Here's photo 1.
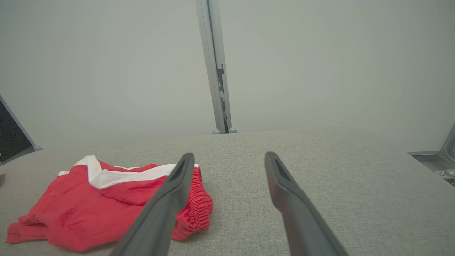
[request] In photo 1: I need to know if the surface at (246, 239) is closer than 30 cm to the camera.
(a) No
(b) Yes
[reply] (b) Yes
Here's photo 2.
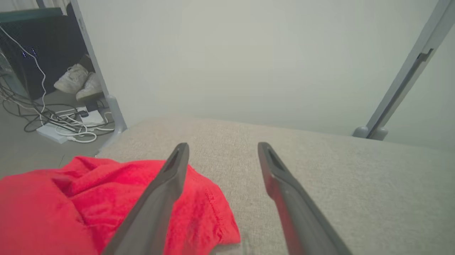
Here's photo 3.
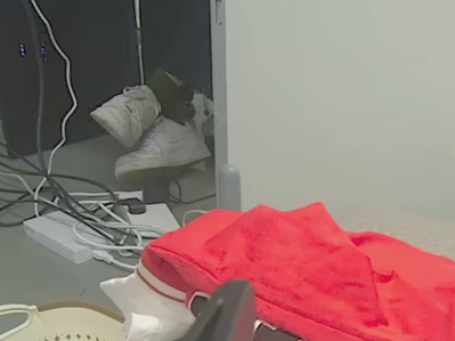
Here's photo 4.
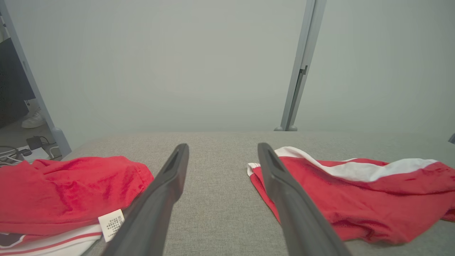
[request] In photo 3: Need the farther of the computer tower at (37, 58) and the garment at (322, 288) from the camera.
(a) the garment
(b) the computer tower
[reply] (b) the computer tower
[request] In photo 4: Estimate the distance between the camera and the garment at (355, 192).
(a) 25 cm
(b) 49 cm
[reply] (a) 25 cm
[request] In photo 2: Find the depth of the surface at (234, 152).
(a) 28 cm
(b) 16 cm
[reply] (a) 28 cm
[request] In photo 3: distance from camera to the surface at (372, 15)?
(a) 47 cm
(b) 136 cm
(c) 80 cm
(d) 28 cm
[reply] (c) 80 cm
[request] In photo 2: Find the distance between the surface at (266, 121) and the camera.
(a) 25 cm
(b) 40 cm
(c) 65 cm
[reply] (c) 65 cm
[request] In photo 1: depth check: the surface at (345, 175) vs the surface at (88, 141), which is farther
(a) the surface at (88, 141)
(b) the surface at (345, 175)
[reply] (a) the surface at (88, 141)
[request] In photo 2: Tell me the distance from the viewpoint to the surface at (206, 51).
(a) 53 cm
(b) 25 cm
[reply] (a) 53 cm
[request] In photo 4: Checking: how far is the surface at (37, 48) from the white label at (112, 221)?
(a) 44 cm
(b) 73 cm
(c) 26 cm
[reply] (b) 73 cm
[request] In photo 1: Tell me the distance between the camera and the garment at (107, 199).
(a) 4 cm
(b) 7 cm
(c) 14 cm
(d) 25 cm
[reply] (d) 25 cm
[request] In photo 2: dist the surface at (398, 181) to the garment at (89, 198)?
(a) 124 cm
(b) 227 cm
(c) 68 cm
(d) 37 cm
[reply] (d) 37 cm
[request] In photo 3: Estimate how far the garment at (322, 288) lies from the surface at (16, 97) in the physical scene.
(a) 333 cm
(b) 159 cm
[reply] (b) 159 cm
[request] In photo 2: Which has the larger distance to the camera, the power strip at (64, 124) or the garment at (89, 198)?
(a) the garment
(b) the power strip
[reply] (b) the power strip
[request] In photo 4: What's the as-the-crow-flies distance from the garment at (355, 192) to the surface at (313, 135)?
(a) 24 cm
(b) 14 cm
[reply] (a) 24 cm
